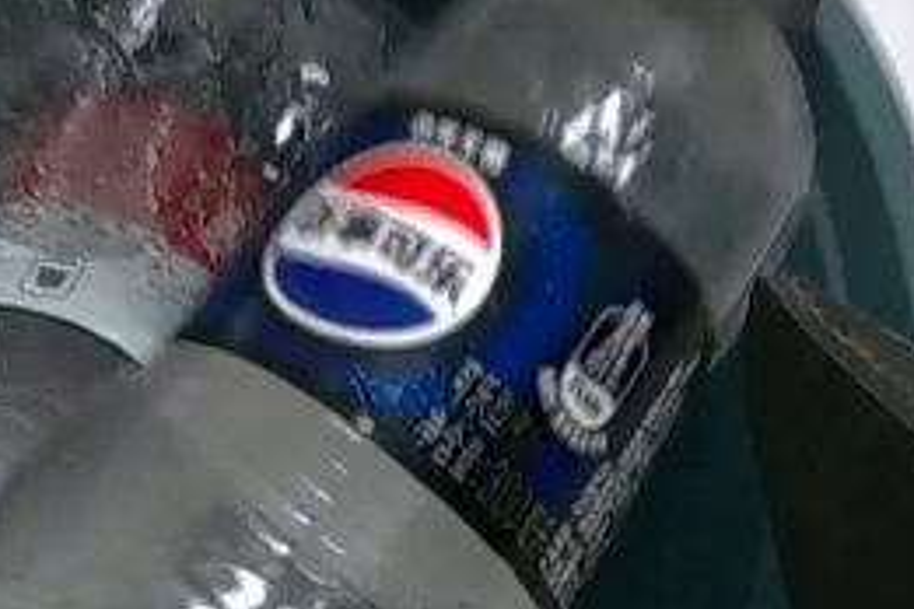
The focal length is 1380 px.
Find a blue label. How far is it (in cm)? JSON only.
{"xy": [457, 292], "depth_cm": 16.7}
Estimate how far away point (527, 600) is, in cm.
16.3
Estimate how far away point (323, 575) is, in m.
0.16
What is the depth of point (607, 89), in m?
0.18
